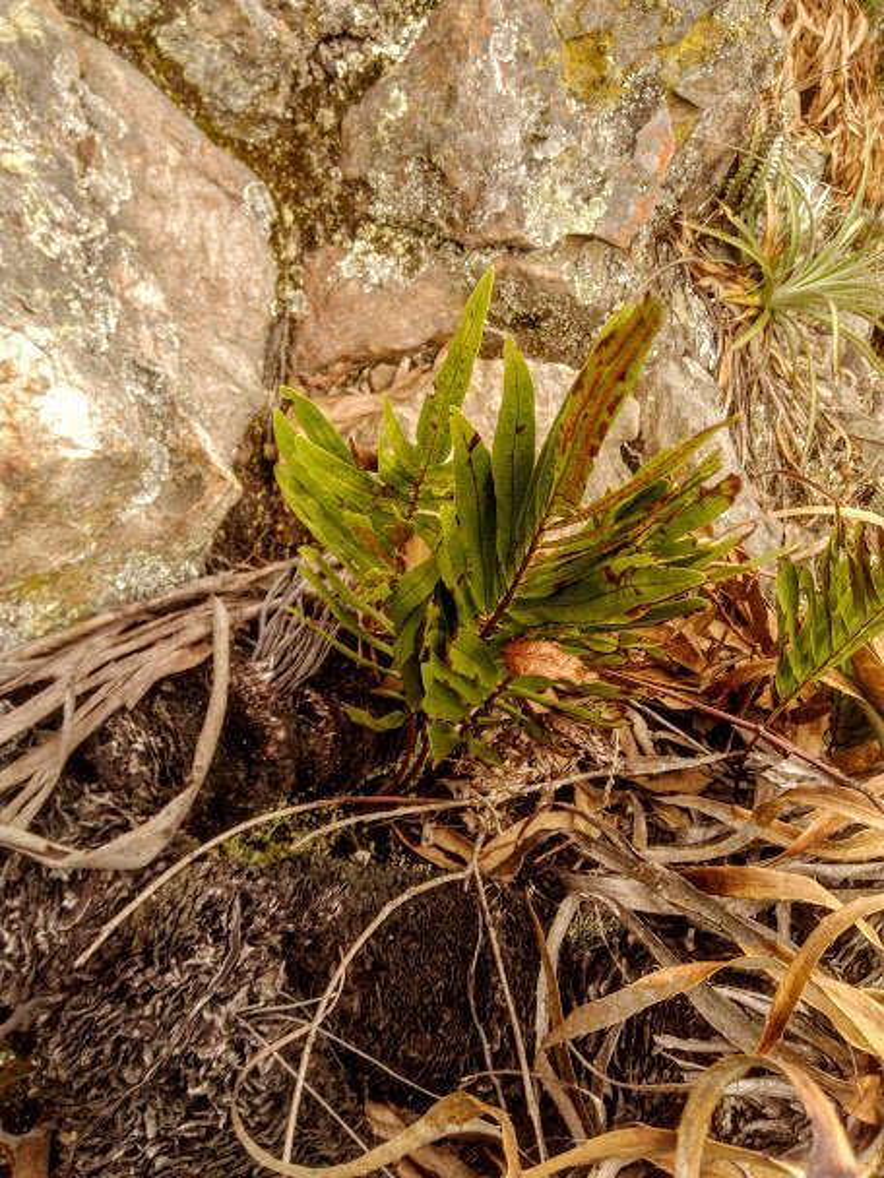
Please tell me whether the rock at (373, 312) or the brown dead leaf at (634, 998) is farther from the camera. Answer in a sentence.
The rock is more distant.
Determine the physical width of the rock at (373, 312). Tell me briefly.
The rock at (373, 312): about 82 millimeters.
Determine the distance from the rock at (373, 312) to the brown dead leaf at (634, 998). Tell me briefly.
Best guess: 506 millimeters.
